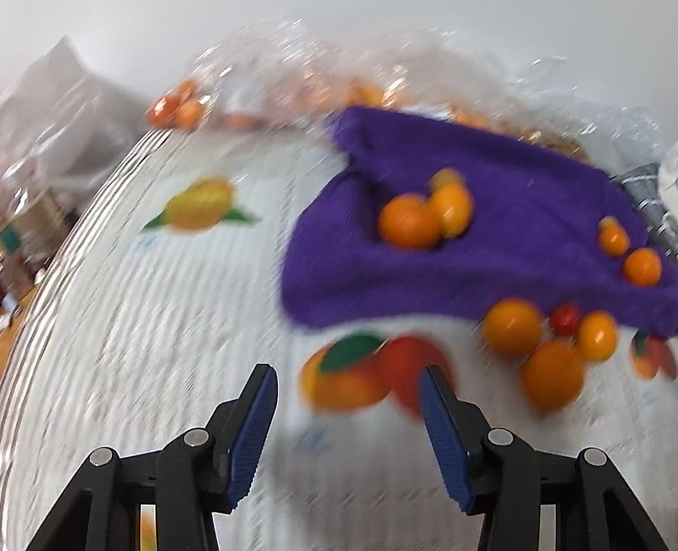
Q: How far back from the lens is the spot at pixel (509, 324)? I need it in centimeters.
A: 16.6 centimeters
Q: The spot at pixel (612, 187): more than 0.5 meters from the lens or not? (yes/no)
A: no
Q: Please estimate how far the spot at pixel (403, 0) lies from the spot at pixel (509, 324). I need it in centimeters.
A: 40.2 centimeters
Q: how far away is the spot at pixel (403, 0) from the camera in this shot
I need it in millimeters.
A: 313 millimeters
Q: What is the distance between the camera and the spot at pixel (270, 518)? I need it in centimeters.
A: 11.6 centimeters
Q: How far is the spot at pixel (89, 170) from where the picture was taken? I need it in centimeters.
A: 34.4 centimeters
